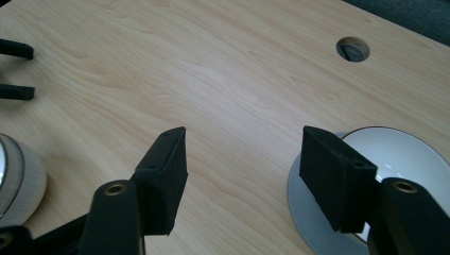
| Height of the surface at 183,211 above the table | 0 mm. |
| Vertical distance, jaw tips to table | 179 mm. |
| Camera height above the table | 285 mm. |
